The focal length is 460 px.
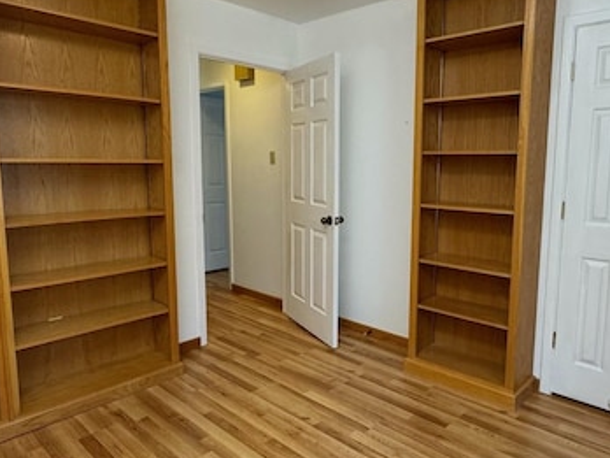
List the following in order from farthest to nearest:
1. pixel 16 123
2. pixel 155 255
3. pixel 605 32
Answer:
1. pixel 155 255
2. pixel 16 123
3. pixel 605 32

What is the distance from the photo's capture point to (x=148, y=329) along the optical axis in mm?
3086

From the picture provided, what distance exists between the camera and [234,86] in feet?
14.5

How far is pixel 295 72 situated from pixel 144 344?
2.13 metres

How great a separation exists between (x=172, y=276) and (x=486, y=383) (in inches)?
73.9

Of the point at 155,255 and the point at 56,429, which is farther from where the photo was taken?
the point at 155,255

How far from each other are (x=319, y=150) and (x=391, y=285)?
1.07 m

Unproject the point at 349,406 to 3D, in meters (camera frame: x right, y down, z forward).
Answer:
(0.25, 0.95, 2.49)

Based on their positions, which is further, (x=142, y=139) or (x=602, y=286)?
(x=142, y=139)

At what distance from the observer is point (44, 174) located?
8.46ft

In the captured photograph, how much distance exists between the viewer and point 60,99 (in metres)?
2.58

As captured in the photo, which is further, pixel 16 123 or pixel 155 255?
pixel 155 255

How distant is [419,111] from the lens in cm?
260

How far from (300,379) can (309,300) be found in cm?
77

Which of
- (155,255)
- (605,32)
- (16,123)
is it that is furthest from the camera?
(155,255)

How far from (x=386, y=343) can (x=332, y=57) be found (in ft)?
6.53

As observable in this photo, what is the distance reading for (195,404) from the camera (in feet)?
8.48

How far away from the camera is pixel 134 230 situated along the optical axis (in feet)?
9.56

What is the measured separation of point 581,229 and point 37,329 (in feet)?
9.43

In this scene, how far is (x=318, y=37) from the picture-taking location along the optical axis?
11.5 feet

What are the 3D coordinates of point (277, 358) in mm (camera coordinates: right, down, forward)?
(-159, 854, 3117)

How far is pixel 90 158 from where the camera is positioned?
2.46m

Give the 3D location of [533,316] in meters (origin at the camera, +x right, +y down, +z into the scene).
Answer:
(1.29, 0.49, 2.48)
